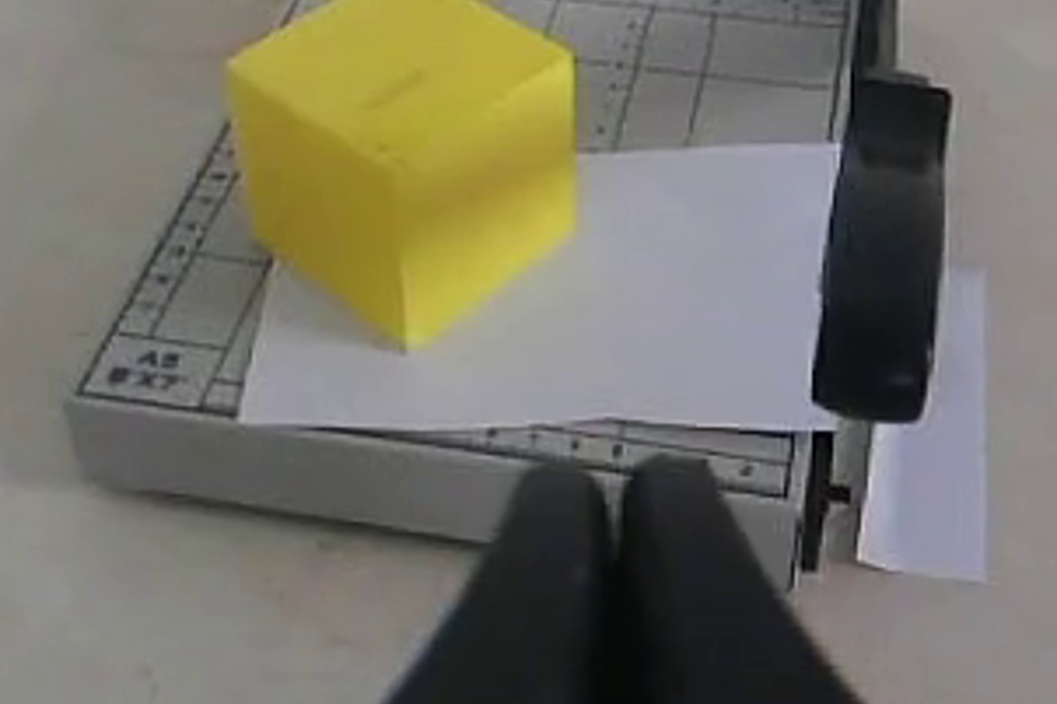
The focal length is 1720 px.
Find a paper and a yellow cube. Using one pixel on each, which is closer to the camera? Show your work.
Paper: pixel (705, 274), depth ≈ 44.5 cm
Yellow cube: pixel (407, 148), depth ≈ 39.4 cm
Depths: 39.4 < 44.5
Closer to the camera: yellow cube
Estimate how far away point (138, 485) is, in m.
0.430
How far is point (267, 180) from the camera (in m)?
0.431
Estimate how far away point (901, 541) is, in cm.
42.9
